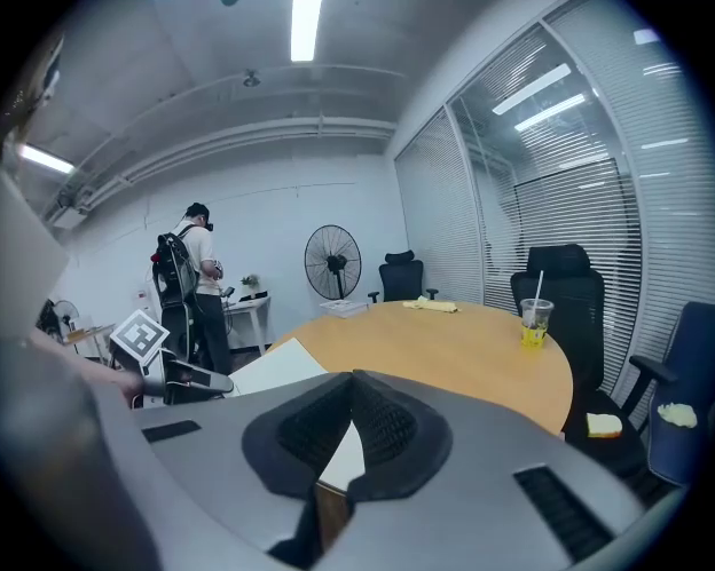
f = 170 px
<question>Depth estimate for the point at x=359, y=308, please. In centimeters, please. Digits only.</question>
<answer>92.4</answer>
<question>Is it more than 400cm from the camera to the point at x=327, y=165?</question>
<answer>no</answer>
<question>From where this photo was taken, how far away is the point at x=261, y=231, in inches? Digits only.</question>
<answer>78.4</answer>
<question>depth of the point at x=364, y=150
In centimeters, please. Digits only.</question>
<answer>219.9</answer>
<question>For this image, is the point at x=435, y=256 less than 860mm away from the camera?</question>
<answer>no</answer>
